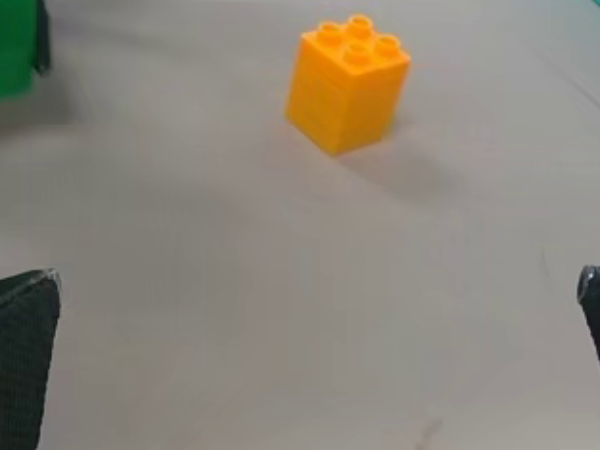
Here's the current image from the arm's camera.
The scene depth at the spot at (144, 41) is 11.8 in.
Seen from the camera, the spot at (384, 85) lies at a depth of 10.7 in.
From the lens, the spot at (330, 129) is about 10.7 in away.
The depth of the spot at (179, 345) is 7.8 in.
